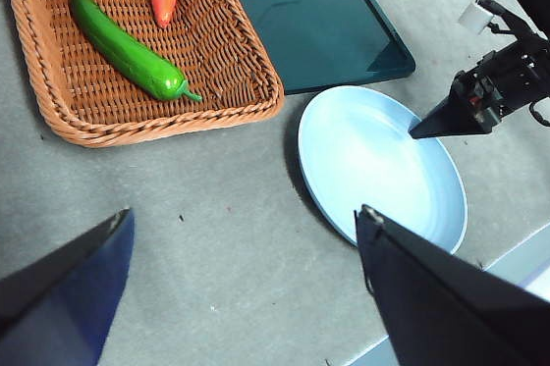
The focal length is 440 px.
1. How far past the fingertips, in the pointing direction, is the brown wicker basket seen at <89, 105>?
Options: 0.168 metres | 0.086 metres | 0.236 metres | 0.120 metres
0.236 metres
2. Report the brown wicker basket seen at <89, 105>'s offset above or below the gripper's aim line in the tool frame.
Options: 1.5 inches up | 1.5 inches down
1.5 inches down
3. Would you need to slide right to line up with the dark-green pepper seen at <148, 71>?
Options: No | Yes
No
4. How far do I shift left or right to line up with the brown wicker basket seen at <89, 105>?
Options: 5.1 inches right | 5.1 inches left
5.1 inches left
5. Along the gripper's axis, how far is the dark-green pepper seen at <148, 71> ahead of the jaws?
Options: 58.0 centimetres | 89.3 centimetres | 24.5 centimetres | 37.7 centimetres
24.5 centimetres
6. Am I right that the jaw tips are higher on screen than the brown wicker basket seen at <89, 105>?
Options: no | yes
no
